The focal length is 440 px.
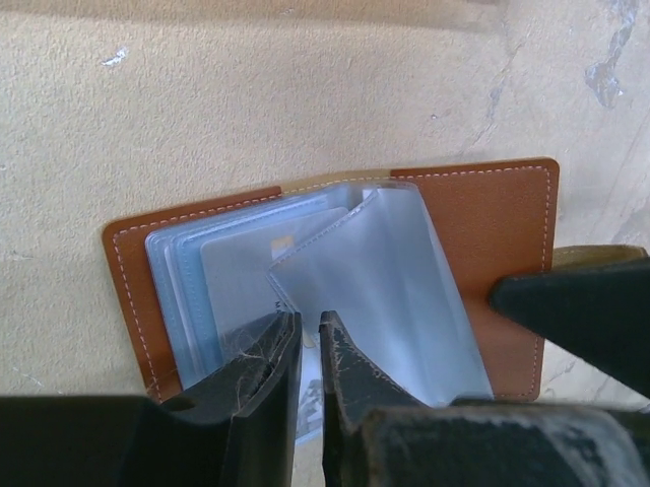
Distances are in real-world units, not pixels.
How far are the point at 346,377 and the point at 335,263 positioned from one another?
0.07 metres

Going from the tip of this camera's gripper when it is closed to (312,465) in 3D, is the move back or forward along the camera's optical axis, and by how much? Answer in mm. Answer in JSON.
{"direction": "forward", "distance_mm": 43}

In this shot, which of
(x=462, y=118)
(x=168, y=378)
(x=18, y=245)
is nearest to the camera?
(x=18, y=245)

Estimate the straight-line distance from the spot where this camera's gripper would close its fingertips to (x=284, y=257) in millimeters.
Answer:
24

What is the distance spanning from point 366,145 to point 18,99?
108 millimetres

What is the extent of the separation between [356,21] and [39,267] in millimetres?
128

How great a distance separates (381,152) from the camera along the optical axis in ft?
0.56

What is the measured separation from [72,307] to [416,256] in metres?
0.11

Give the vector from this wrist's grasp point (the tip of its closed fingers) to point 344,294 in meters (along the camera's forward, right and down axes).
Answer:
(0.010, 0.012, -0.008)

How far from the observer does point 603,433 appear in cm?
3.1

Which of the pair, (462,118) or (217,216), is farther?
(462,118)

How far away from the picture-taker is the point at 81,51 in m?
0.12

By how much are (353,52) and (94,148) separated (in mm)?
91

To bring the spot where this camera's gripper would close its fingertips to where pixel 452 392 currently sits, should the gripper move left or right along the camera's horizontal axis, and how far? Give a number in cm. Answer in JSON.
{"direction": "right", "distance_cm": 5.4}

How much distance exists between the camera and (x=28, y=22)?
110mm

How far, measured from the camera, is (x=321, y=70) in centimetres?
15.0

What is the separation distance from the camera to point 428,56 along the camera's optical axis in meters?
0.17

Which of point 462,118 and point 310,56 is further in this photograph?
point 462,118

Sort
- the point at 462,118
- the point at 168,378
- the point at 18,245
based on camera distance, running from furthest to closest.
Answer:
the point at 462,118
the point at 168,378
the point at 18,245

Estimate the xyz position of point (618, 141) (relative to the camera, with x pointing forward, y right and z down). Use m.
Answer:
(0.246, 0.168, -0.059)

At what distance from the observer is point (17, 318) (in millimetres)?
124

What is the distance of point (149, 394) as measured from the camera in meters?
0.14

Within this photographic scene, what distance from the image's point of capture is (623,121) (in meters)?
0.24

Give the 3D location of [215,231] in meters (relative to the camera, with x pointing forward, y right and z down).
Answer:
(0.139, -0.035, -0.004)

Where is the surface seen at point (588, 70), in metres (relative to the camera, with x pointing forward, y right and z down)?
(0.219, 0.134, -0.088)

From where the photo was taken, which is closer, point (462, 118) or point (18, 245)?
point (18, 245)

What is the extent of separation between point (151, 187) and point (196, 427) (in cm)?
10.6
